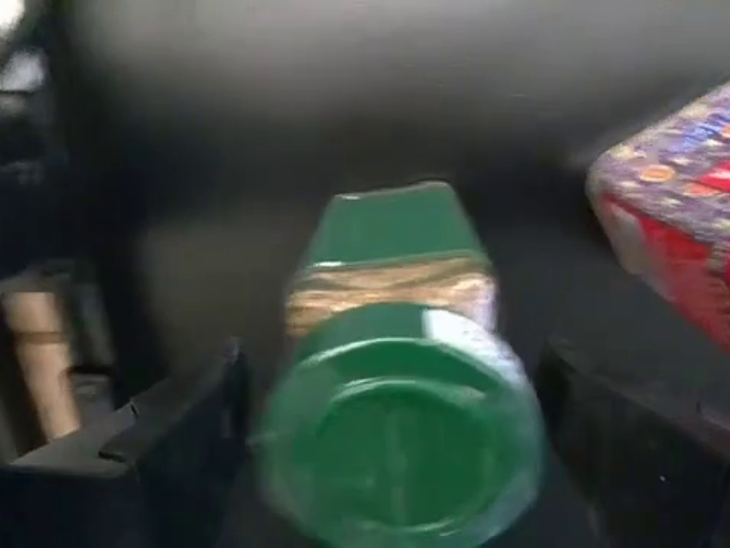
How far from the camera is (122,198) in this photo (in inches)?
7.17

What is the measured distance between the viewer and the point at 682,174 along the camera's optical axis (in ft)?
0.412

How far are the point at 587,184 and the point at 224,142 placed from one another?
0.123 metres

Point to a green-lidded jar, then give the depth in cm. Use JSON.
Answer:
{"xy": [396, 396], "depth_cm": 7.6}

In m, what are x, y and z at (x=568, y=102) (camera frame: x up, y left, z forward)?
(0.055, -0.065, 0.161)

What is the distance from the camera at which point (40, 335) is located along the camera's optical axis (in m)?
0.202

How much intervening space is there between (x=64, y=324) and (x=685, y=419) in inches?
7.89

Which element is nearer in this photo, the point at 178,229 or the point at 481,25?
the point at 481,25

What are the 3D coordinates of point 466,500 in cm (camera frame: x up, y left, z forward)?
(-3.7, -1.6, 8.0)

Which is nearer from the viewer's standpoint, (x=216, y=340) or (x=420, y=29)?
(x=420, y=29)

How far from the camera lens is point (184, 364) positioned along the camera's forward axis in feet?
0.698

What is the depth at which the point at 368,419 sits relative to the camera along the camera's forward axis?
3.06 inches

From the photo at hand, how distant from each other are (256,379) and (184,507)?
0.477ft

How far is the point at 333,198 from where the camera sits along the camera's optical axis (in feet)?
0.580

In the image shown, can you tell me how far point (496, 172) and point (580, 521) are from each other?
0.574 feet

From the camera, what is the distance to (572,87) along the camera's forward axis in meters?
0.159

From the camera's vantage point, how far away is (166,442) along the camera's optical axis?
2.52 inches

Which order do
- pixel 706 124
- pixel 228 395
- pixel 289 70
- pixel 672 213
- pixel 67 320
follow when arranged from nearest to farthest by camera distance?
pixel 228 395 < pixel 672 213 < pixel 706 124 < pixel 289 70 < pixel 67 320
